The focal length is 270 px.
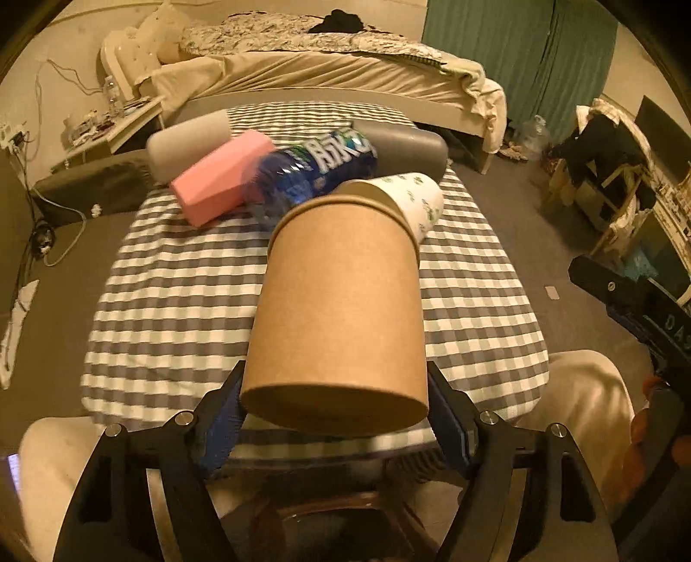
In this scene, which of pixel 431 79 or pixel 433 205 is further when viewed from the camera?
pixel 431 79

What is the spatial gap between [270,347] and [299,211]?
0.066m

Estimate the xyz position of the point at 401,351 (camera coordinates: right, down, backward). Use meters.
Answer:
(0.021, 0.018, -0.082)

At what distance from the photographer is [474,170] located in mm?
1380

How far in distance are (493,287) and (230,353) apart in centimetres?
22.0

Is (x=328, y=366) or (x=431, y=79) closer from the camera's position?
(x=328, y=366)

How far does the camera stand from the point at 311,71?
0.877m

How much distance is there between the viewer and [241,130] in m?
0.340

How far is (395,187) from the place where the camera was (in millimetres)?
164

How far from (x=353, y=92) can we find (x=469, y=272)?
1.188 meters

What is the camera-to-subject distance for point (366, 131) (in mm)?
216

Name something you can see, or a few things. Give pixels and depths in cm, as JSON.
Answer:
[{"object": "blue bottle", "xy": [320, 167], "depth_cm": 18.2}, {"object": "pink block", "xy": [220, 178], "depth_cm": 19.4}, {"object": "checked table", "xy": [173, 311], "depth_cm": 17.2}, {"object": "bed", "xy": [327, 72], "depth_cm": 89.1}, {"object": "brown paper cup", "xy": [341, 311], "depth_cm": 8.3}]

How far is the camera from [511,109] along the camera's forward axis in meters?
2.061

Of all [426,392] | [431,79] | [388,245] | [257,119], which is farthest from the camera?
[431,79]

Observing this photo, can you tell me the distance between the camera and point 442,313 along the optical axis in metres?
0.191

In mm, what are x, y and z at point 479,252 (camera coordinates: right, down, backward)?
(141, -43, -231)

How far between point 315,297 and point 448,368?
12.6 centimetres

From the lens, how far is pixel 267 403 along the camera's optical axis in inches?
3.33
